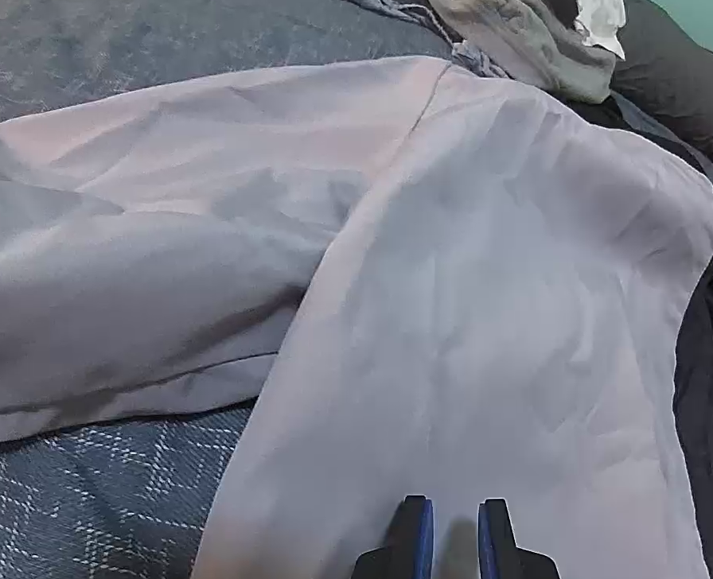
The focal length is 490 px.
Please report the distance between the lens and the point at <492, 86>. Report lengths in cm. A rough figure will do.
22
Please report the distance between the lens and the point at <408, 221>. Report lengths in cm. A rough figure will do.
16
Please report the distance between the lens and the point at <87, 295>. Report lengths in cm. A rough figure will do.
10
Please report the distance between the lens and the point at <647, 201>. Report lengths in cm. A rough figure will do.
22
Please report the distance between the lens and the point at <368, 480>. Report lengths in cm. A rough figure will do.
12
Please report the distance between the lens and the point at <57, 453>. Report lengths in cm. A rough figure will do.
10
